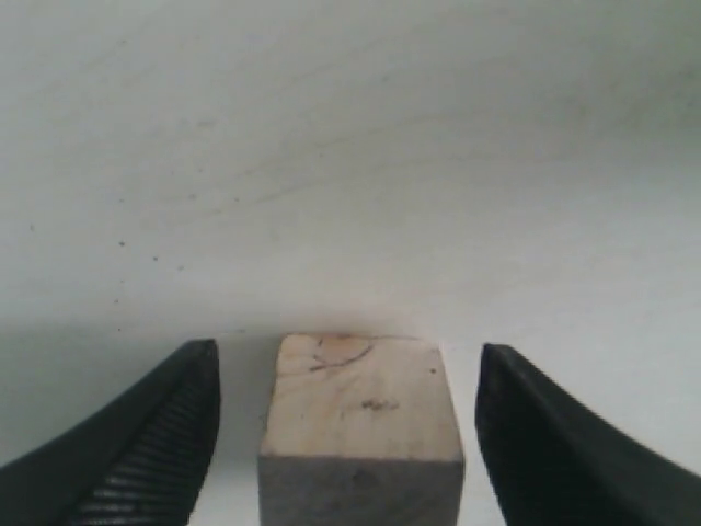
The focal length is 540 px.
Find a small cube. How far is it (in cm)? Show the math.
Location: (362, 423)
Opposite edges: (265, 429), (458, 429)
Size in the image = 458 - 265 = 193 px
Real size ≈ 3.7 cm
Distance from the camera = focal length × real size / size in the image = 540 × 3.7 / 193 = 10.4 cm
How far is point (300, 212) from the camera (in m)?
0.12
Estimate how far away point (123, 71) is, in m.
0.11
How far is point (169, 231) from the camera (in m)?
0.12
